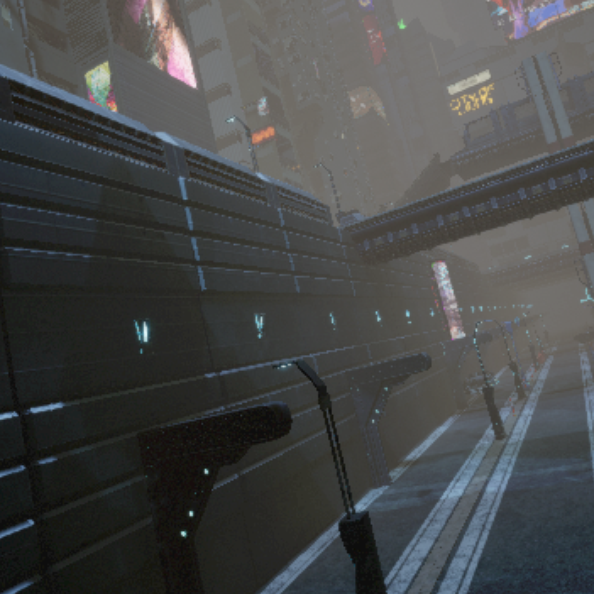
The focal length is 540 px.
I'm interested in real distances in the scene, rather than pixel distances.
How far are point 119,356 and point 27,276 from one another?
2.79 meters

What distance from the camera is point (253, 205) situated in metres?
19.9

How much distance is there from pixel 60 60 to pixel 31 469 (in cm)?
3062

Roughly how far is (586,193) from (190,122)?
2670cm

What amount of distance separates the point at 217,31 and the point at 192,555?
2585 inches

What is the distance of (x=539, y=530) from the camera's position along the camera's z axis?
45.4ft

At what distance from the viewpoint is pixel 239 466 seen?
15.4m

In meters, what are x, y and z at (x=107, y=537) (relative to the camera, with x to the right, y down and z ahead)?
(-3.78, 4.82, 11.42)

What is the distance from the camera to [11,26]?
29.1 metres

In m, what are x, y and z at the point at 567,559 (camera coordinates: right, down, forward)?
(6.06, 5.82, 11.86)

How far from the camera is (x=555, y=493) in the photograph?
1622 centimetres

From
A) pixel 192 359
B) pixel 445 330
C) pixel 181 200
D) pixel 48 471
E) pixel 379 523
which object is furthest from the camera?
pixel 445 330

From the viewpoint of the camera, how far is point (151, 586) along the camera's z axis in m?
12.1

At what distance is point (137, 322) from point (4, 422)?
4.16 meters

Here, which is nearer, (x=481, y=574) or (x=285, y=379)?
(x=481, y=574)

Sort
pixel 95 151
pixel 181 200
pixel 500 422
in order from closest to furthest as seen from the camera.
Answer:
pixel 95 151
pixel 181 200
pixel 500 422

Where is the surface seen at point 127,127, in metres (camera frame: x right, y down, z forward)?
(-4.79, -4.88, 15.72)

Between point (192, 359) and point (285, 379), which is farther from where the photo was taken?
point (285, 379)

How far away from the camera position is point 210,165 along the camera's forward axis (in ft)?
62.8

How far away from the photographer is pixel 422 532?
16.0m

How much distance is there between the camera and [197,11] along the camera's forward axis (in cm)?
6554

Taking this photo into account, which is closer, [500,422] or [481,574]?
[481,574]

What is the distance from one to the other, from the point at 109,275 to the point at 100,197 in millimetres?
1982
